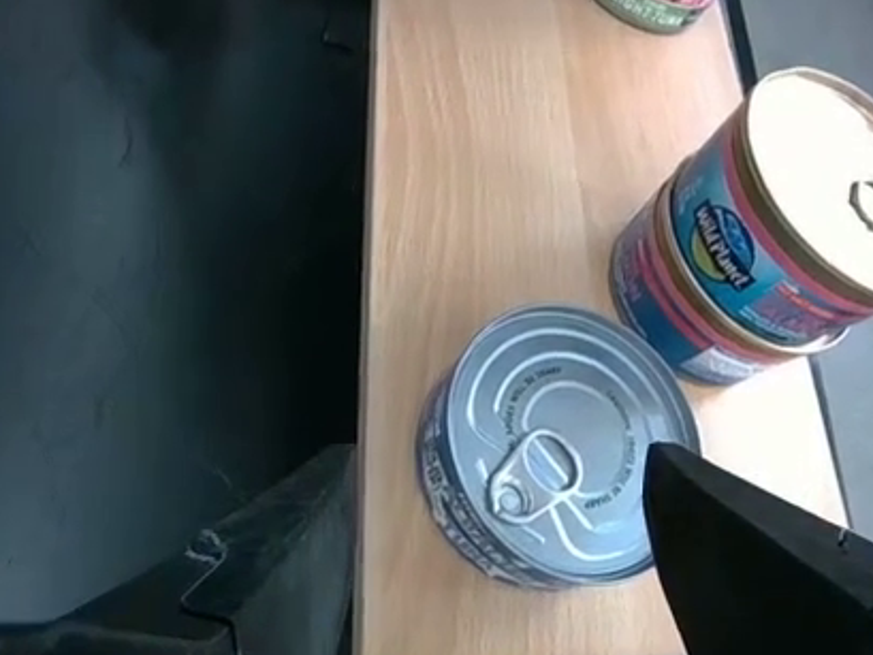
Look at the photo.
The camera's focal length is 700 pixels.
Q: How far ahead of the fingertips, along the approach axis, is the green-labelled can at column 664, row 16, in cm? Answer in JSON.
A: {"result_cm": 28.1}
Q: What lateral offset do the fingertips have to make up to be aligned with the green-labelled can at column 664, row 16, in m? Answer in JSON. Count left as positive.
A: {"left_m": -0.093}
